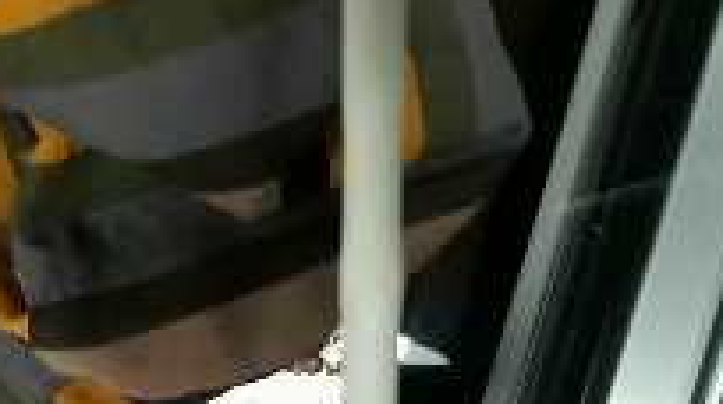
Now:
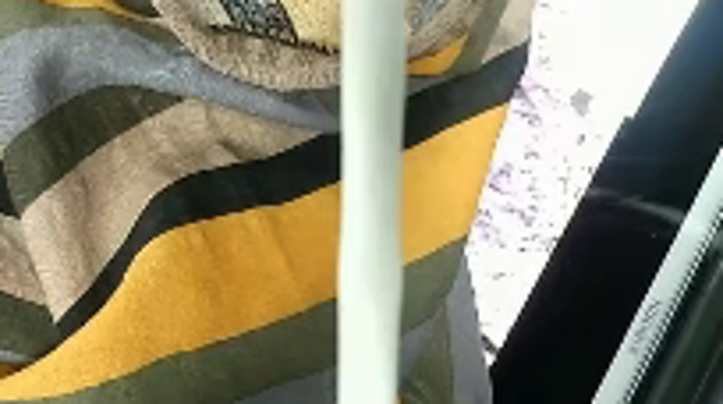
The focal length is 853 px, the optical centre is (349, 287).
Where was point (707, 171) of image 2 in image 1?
out of view
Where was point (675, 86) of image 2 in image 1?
out of view
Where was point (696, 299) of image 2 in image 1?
out of view
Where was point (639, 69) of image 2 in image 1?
out of view
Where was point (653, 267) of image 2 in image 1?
out of view
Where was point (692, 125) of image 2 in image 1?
out of view
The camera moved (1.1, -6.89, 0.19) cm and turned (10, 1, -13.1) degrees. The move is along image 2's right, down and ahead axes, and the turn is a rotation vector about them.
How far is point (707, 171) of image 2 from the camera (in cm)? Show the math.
In image 1: out of view, so can't triangulate
Estimated depth ≈ 31.7 cm
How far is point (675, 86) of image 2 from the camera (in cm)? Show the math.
In image 1: out of view, so can't triangulate
Estimated depth ≈ 32.0 cm
